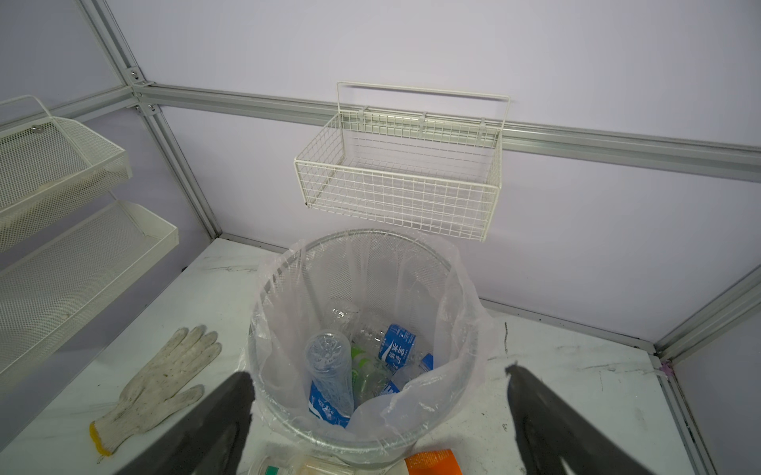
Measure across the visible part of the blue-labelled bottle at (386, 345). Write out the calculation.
Real size ≈ 6.1 cm
Opposite edges: (378, 357), (400, 326)
Size in pixels = √((400 - 378)² + (357 - 326)²) = 38 px
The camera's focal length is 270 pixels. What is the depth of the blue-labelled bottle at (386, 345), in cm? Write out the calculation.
Depth = focal length × real size / size in pixels = 270 × 6.1 / 38 = 43.3 cm
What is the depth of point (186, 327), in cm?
61.2
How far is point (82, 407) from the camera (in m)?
0.502
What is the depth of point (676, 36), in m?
0.296
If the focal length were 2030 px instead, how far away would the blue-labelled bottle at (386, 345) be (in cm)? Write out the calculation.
Depth = focal length × real size / size in pixels = 2030 × 6.1 / 38 = 325.9 cm
